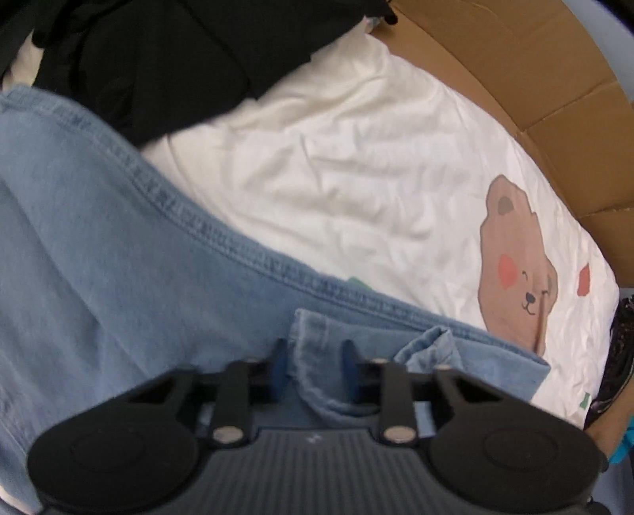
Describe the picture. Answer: A robot gripper is over a pile of clothes, with blue denim, a white fabric printed with a smiling bear, and a black garment beside brown cardboard.
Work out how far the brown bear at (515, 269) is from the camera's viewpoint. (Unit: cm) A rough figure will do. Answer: about 26 centimetres
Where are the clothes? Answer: In or beside a cardboard box
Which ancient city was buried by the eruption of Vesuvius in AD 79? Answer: Pompeii was buried by the eruption of Vesuvius in AD 79.
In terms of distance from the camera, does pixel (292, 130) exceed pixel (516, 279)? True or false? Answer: false
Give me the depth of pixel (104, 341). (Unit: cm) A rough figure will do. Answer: about 11 centimetres
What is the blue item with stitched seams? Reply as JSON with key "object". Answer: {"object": "denim garment"}
